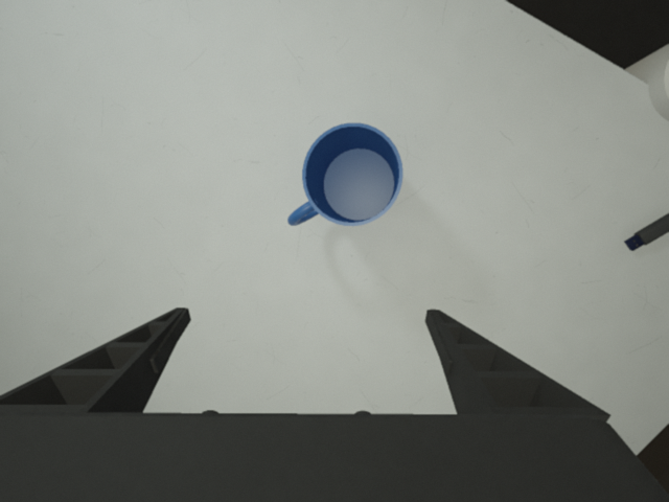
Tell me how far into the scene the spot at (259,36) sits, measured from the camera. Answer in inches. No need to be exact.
Roughly 14 in

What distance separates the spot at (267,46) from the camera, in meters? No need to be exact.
Roughly 0.35 m

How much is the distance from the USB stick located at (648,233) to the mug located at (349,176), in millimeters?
Roughly 310 mm

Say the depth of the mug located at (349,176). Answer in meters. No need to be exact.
Roughly 0.35 m

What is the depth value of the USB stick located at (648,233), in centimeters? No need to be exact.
Roughly 31 cm

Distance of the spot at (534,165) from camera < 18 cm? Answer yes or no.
No

